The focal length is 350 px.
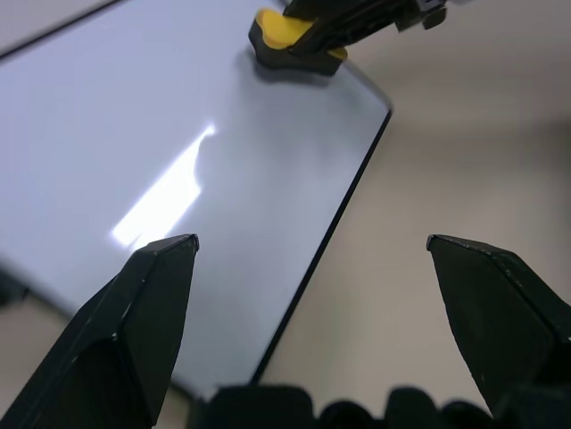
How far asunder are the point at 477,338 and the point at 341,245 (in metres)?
0.160

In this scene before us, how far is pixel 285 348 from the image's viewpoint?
0.195m

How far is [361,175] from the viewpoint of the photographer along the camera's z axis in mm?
274

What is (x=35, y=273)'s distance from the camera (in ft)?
0.495

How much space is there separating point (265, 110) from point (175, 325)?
0.197m

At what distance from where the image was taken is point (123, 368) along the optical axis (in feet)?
0.201

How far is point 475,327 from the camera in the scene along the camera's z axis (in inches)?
3.13

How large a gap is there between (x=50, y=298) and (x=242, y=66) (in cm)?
19.4

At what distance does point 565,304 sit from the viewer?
64mm

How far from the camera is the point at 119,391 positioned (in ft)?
0.207

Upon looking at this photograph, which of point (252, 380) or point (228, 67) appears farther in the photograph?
point (228, 67)

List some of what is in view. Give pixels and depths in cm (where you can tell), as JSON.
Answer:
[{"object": "eraser", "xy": [284, 34], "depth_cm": 22.4}, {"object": "whiteboard", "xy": [135, 125]}]

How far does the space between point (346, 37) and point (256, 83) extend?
0.072 meters

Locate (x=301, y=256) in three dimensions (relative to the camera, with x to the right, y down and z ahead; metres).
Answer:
(0.010, 0.025, 0.220)

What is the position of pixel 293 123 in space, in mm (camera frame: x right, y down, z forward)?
(6, -68, 258)

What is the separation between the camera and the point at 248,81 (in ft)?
0.835

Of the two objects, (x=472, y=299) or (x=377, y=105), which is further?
(x=377, y=105)
